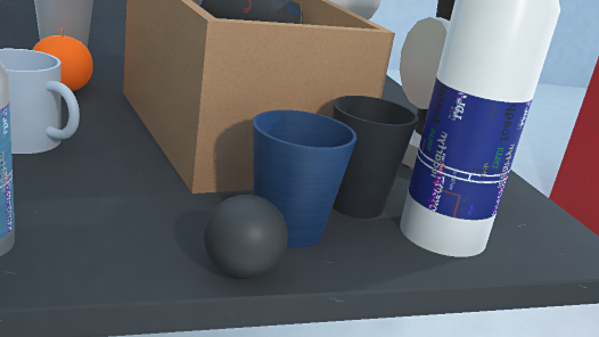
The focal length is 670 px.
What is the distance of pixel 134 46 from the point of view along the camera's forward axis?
0.836 meters

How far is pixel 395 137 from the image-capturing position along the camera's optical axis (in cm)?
63.0

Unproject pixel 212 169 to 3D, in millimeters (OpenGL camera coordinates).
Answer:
(-85, -1, -664)

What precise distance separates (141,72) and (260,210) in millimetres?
369

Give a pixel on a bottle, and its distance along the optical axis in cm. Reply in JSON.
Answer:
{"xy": [483, 93], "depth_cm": 56.6}

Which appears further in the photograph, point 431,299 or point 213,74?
point 213,74

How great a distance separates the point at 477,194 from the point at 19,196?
412mm

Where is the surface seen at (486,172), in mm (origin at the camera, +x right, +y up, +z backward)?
(168, -4, -594)

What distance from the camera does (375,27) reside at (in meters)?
0.702

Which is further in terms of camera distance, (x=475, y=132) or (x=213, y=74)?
(x=213, y=74)

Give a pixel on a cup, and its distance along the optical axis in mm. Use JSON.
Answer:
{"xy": [300, 167], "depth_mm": 554}

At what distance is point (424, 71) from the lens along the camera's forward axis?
79.2 cm

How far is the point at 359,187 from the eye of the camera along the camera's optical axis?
654 mm

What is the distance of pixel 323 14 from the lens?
0.797 meters

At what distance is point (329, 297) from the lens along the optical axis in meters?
0.539

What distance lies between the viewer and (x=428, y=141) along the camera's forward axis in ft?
2.010

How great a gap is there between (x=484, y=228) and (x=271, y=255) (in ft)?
0.744

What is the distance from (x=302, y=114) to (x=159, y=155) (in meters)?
0.195
